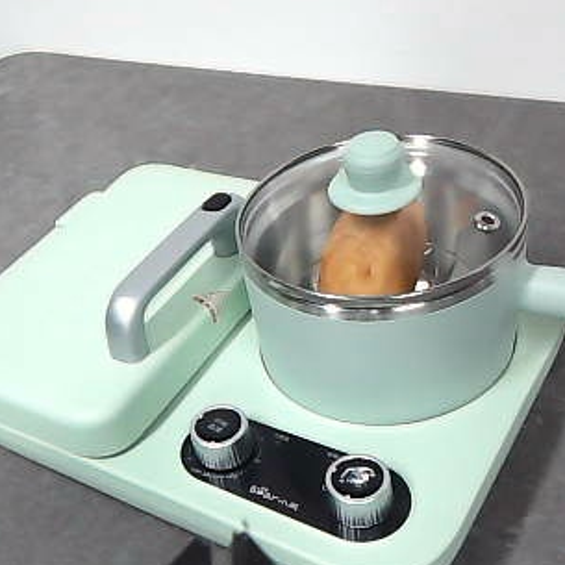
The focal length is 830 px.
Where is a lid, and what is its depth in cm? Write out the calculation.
Pixel: (376, 173)
Opposite edges: (242, 250), (524, 196)
Span in pixels = √((524 − 242)² + (250 − 196)²) = 287 px
True span ≈ 15.3 cm
Distance from the camera = focal length × true span / span in pixels = 830 × 15.3 / 287 = 44.2 cm
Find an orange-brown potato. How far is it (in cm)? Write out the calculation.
Pixel: (373, 256)
Opposite edges: (325, 249), (423, 249)
Span in pixels = 423 − 325 = 98 px
True span ≈ 5.5 cm
Distance from the camera = focal length × true span / span in pixels = 830 × 5.5 / 98 = 46.6 cm
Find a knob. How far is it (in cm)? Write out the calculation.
Pixel: (221, 432)
Opposite edges: (223, 406), (223, 469)
Span in pixels = 469 − 406 = 63 px
True span ≈ 3.6 cm
Distance from the camera = focal length × true span / span in pixels = 830 × 3.6 / 63 = 47.4 cm
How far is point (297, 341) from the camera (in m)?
0.449
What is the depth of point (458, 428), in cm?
45.5
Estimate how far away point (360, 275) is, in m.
0.448
